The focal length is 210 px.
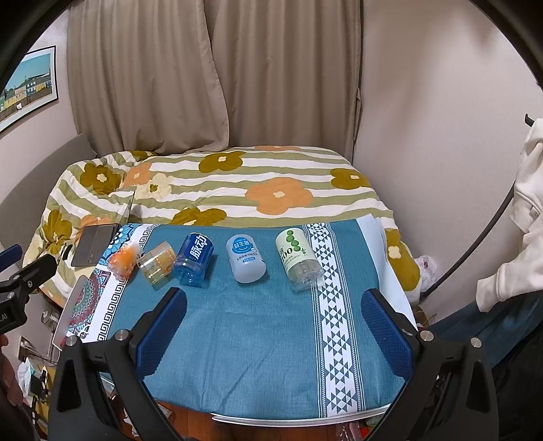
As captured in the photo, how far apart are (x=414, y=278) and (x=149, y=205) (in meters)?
1.146

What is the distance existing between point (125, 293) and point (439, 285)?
3.437ft

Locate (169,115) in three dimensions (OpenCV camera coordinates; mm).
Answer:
(-722, -812, 1176)

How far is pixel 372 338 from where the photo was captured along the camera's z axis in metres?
0.293

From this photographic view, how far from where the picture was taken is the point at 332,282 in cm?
38.5

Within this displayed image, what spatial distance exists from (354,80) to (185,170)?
1261 mm

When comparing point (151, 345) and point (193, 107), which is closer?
point (151, 345)

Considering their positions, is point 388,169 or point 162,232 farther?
point 388,169

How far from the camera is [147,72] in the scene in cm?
92.9

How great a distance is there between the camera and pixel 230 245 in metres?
0.383

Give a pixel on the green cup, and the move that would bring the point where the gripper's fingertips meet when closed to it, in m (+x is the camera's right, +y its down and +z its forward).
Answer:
(298,260), offset (0.045, 0.013, 0.222)

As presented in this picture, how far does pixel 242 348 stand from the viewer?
0.960 feet

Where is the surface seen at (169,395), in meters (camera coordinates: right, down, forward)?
(-0.158, 0.255, 0.217)

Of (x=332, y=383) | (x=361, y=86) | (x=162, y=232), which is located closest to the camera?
(x=332, y=383)

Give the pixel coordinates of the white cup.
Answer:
[245,259]

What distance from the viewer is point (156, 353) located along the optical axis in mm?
69

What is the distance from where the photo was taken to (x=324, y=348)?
0.954ft

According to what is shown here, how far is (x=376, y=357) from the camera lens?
0.267 metres

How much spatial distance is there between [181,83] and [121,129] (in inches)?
24.09
